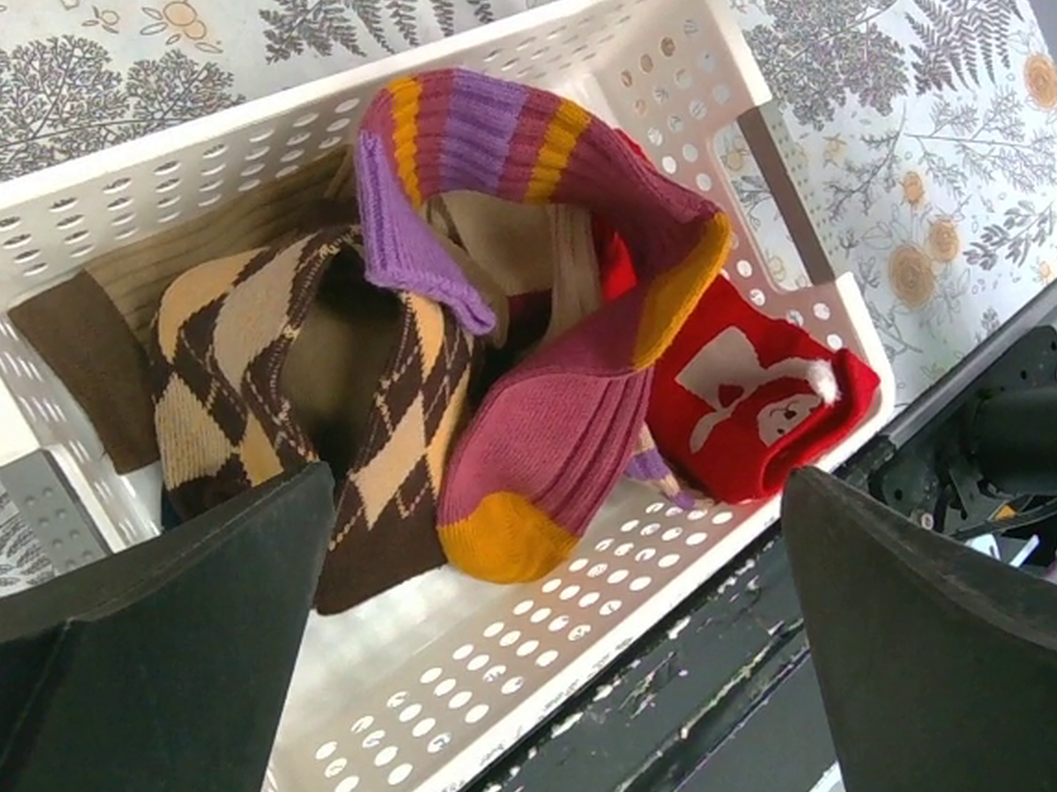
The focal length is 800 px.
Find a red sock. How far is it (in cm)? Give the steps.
Pixel: (759, 398)
Edges: (698, 481), (801, 329)
Size in pixels = √((801 − 698)² + (481 − 329)²) = 184 px
Real size ≈ 8.1 cm
Depth = focal length × real size / size in pixels = 800 × 8.1 / 184 = 35.2 cm
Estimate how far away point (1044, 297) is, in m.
0.546
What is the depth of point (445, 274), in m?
0.231
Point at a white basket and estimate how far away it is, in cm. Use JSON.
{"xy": [432, 672], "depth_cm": 30.7}
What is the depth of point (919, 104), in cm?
50.3
